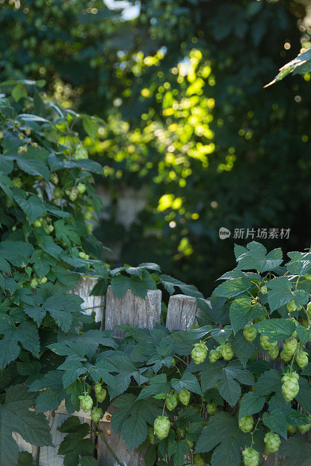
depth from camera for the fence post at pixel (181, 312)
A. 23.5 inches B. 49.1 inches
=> B
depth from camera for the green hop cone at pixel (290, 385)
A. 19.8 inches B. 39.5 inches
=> B
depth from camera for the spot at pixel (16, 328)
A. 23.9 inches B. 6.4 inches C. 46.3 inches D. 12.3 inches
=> C
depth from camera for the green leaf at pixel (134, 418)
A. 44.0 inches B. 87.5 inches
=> A
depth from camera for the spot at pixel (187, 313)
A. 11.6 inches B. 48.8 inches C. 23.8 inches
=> B
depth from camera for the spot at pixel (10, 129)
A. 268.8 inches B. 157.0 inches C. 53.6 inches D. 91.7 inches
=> C
